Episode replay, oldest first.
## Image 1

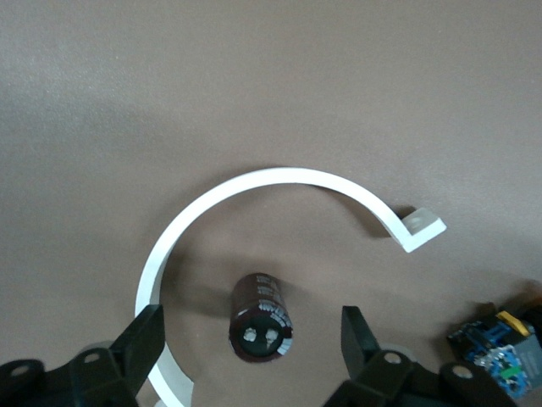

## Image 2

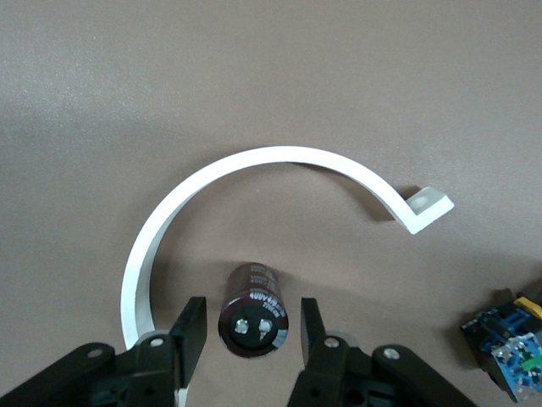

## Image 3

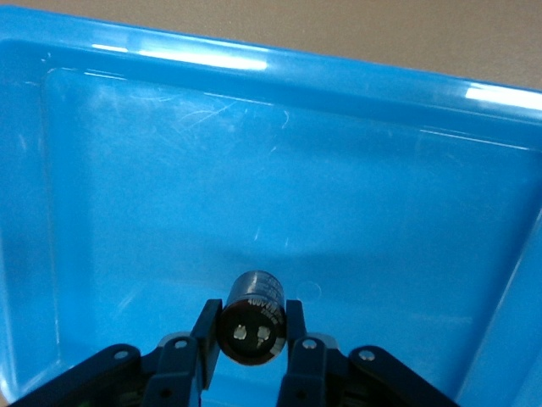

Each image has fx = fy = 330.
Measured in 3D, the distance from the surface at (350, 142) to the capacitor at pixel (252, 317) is 4.1 inches.
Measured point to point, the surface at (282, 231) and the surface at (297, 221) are 0.5 inches apart.
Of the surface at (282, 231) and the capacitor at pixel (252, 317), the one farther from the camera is the surface at (282, 231).
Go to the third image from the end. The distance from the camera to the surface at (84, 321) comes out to 7.4 inches.
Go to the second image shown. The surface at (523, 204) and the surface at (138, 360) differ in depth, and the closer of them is the surface at (138, 360).
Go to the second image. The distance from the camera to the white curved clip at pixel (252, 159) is 5.9 inches.
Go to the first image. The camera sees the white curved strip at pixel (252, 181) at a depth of 6.3 inches.
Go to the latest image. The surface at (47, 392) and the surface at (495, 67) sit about 8.8 inches from each other.
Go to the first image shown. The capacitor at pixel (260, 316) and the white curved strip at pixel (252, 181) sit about 2.5 inches from each other.
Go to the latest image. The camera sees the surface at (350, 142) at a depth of 7.0 inches.
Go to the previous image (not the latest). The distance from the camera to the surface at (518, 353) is 6.8 inches.
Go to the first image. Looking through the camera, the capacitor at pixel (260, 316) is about 5.9 inches away.
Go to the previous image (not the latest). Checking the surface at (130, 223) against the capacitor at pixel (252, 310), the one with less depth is the capacitor at pixel (252, 310).
